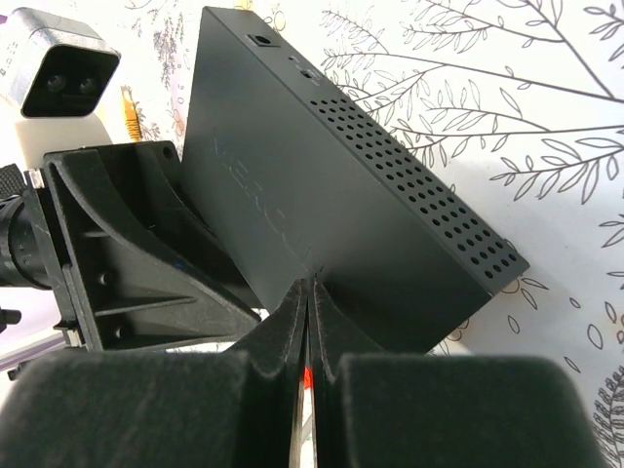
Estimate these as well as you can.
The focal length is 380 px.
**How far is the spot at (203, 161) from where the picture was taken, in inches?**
7.7in.

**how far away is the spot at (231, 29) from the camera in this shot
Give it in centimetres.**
14.9cm.

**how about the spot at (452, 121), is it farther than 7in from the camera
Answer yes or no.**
No.

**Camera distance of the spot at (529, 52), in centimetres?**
9.8cm.

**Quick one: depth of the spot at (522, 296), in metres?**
0.117m.

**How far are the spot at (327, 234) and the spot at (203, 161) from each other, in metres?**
0.091m.

